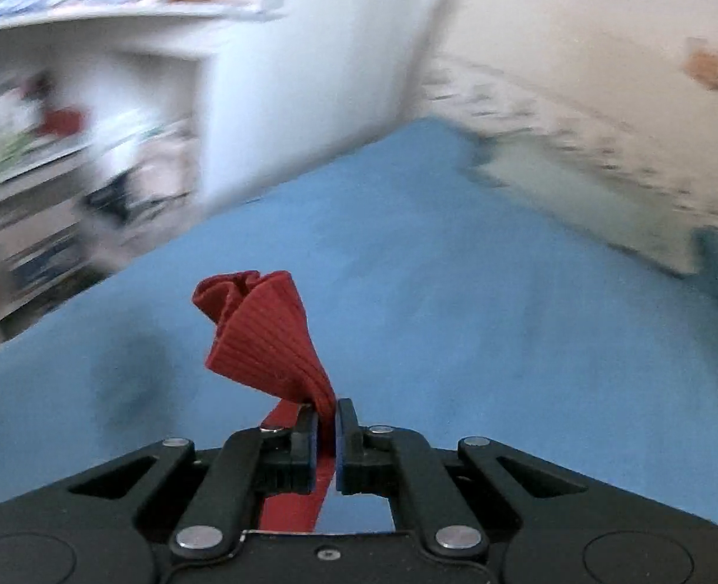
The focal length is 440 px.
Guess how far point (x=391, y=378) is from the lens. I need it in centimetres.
46.5 centimetres
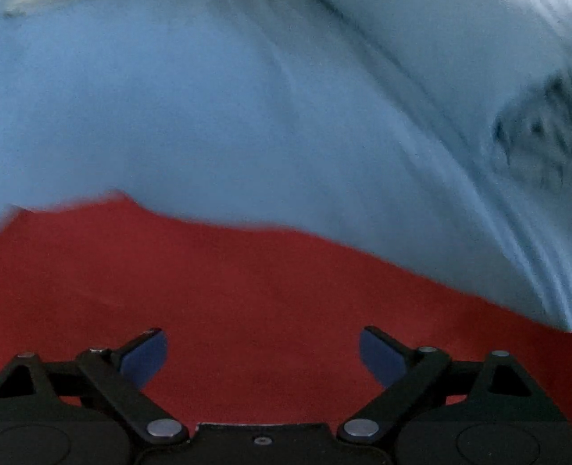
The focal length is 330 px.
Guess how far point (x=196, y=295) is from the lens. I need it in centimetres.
20.6 centimetres
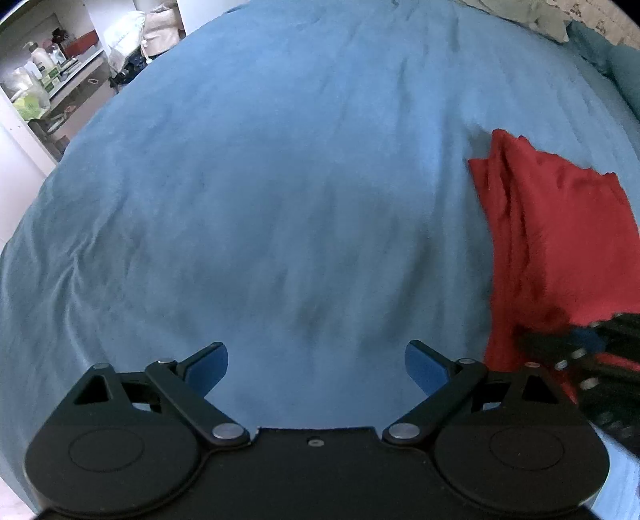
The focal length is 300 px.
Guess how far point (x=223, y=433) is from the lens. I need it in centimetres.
6.0 centimetres
